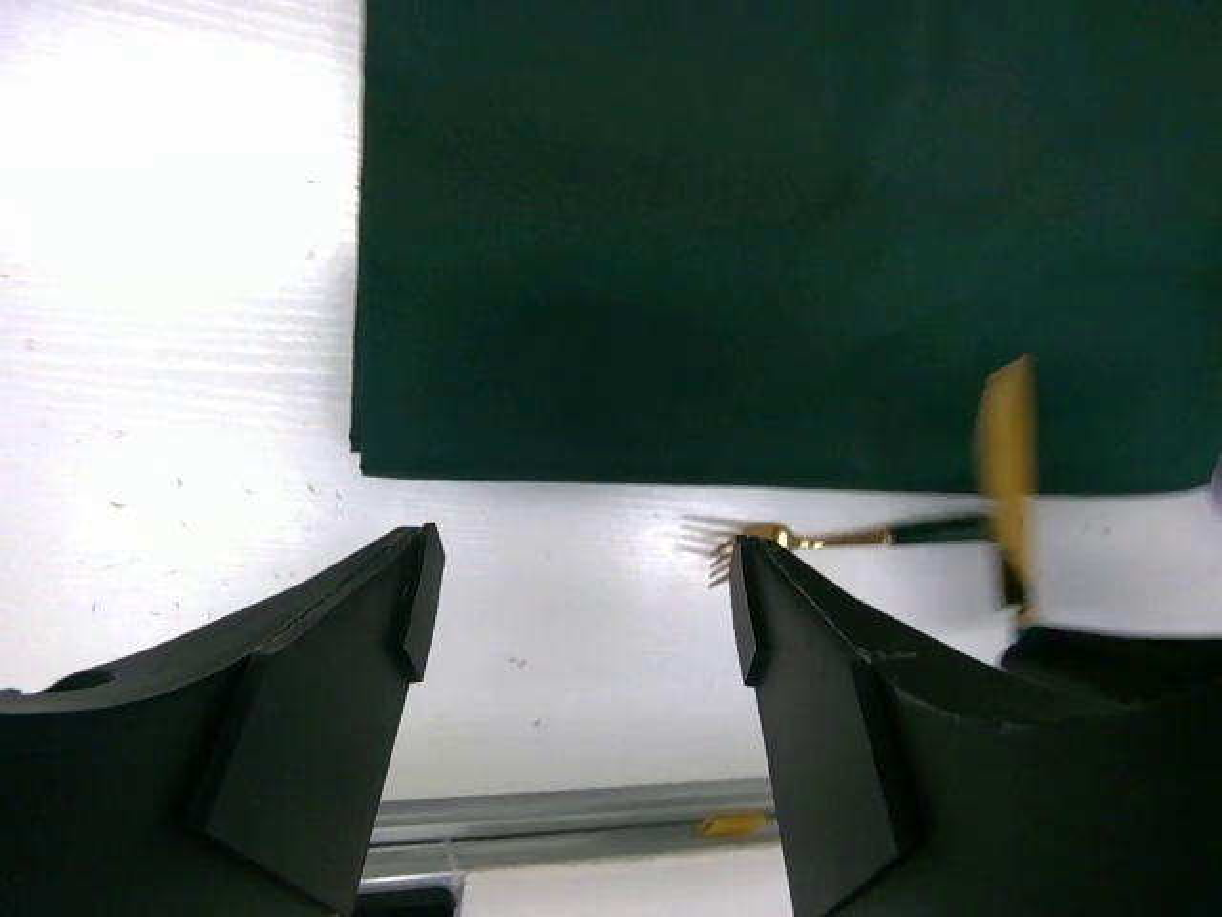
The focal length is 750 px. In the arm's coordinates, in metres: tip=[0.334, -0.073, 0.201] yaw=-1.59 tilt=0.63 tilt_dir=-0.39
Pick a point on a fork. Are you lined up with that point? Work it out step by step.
Fork: pixel (969, 526)
Going straight down, the gripper lands at: (490, 382)
Error right in the image ≈ 0.259 m
Error up in the image ≈ -0.093 m
Image right, in the arm's axes = (cos(yaw), sin(yaw)) = (cos(-1.59), sin(-1.59)) = (-0.019, -1.000)
Image up, in the arm's axes = (-sin(yaw), cos(yaw)) = (1.000, -0.019)
Move = error right × image right + error up × image up = 0.259 × (-0.019, -1.000) + (-0.093) × (1.000, -0.019) = (-0.098, -0.257) m
New position = tip + move = (0.334, -0.073) + (-0.098, -0.257) = (0.236, -0.330) m
Distance to move = √((-0.098)² + (-0.257)²) = 0.275 m
Lined up (within 0.02 m)? 0.275 ≥ 0.02, so no
